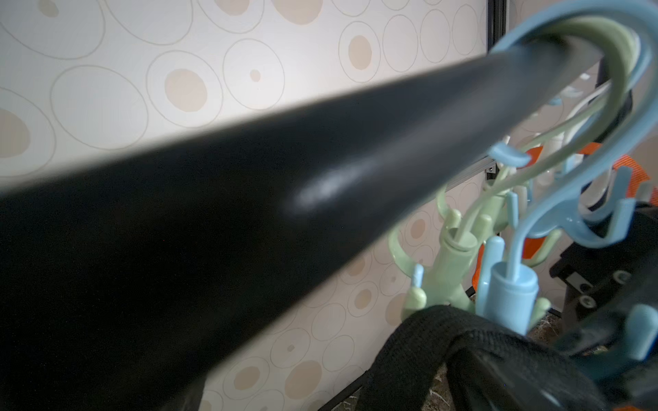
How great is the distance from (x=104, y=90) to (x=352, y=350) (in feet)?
2.474

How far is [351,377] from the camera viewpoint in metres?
0.692

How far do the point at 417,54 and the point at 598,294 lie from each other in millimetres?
556

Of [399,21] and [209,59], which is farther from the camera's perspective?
[399,21]

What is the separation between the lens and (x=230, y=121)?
0.396 metres

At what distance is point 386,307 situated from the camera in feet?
2.287

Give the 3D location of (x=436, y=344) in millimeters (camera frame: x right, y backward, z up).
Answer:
(43, -89, -51)

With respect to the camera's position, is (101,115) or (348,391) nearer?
(101,115)

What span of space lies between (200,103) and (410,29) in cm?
46.9

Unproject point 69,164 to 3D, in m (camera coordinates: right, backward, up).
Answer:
(-0.359, -0.320, 0.053)

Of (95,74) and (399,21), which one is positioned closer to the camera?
(95,74)

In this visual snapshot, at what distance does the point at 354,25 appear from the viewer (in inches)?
17.93

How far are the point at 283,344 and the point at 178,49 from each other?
589 millimetres

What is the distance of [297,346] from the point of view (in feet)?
1.896

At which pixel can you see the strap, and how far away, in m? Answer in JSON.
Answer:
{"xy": [445, 338], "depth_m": 0.088}

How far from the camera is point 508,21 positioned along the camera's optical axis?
601mm

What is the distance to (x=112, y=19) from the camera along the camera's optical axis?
0.308 m

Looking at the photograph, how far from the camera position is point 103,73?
316mm
